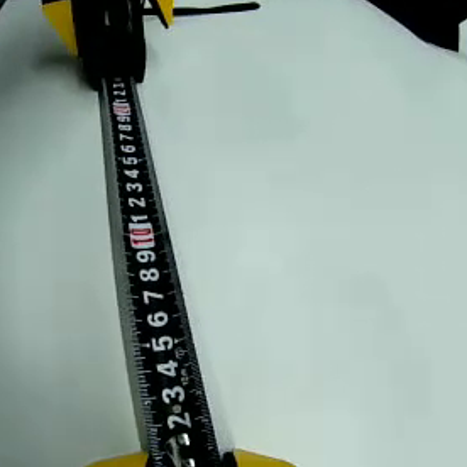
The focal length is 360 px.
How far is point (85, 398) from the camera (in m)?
0.133
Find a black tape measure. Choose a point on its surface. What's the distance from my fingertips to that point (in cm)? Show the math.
Where the fingertips would meet: at (201, 438), depth ≈ 12.5 cm
Black tape measure: at (166, 379), depth ≈ 12.5 cm
Ahead = object depth − fingertip depth = 12.5 − 12.5 = 0.0 cm
Right of the fingertips ≈ -1.3 cm
Down from the fingertips ≈ -2.4 cm
Distance = √(ahead² + right² + down²) = √(0.0² + (-1.3)² + (-2.4)²) = 2.7 cm
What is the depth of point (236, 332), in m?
0.144
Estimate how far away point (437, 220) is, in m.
0.167
